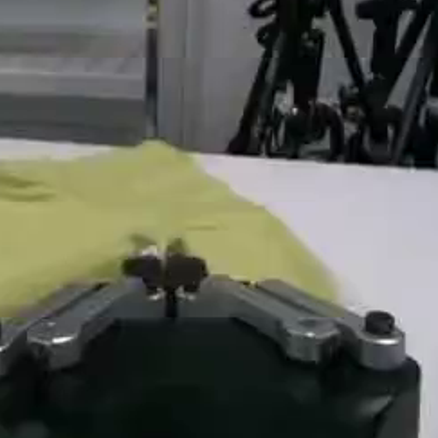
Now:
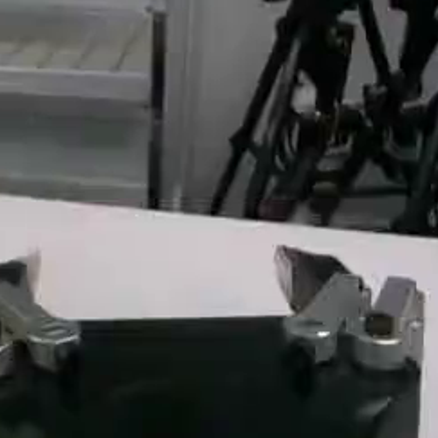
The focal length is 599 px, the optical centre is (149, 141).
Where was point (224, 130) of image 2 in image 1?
[223, 139]
